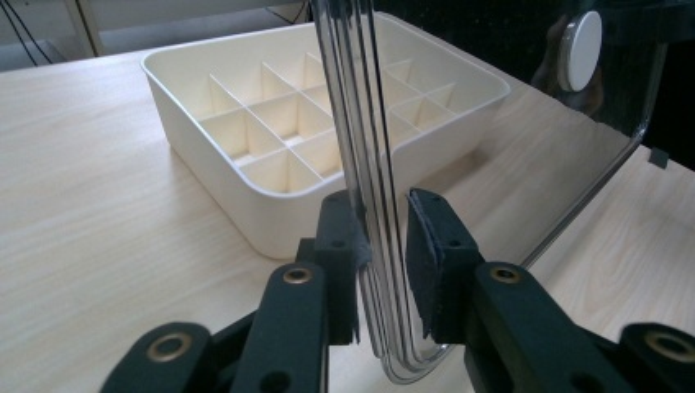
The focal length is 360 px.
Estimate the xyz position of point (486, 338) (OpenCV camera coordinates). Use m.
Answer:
(0.028, 0.029, 0.072)

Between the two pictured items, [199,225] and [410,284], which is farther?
[199,225]

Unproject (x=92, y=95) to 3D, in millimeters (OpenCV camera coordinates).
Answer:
(-259, -103, 358)

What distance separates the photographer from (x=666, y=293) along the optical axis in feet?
0.995

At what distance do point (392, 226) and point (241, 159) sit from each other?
0.257m

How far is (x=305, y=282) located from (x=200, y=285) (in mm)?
197

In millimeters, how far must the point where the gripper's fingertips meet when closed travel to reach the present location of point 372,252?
22

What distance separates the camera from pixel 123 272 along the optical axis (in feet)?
0.774

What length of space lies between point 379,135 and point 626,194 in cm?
43.8

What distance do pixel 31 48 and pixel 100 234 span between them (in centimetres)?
140.1

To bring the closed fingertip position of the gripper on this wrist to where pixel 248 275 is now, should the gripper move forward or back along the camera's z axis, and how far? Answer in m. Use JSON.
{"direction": "forward", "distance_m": 0.136}

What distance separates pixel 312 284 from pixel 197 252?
8.39 inches

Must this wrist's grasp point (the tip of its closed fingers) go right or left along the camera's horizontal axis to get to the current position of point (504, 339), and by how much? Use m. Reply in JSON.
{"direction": "right", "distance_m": 0.016}

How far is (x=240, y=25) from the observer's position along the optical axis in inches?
79.21

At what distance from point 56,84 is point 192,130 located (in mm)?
234

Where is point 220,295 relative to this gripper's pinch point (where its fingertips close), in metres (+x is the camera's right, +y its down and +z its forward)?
(-0.094, 0.058, 0.123)

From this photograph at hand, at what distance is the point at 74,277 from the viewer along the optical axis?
0.749ft

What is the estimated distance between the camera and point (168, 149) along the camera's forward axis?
1.056 ft

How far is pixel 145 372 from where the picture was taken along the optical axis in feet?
0.169

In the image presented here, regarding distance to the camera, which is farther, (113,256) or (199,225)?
(199,225)

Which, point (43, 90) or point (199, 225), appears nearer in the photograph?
point (199, 225)

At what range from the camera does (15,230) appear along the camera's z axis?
0.245 metres

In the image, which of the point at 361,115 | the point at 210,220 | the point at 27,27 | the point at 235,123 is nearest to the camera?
the point at 361,115

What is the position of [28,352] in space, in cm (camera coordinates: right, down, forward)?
(-17.7, 8.6, 19.6)

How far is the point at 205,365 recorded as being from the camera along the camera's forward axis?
5.7 cm

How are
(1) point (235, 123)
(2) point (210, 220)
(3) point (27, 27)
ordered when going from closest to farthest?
(2) point (210, 220) < (1) point (235, 123) < (3) point (27, 27)

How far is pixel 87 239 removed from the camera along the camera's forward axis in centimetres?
24.8
